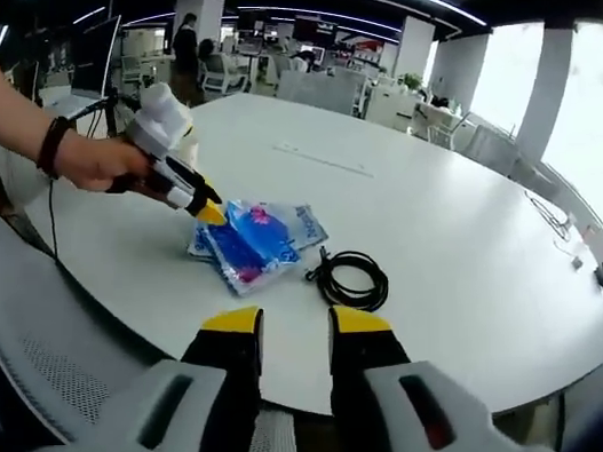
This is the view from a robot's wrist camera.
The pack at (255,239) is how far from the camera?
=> 363 millimeters
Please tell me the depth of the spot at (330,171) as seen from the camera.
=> 616 millimeters
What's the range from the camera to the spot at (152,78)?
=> 3217 millimeters
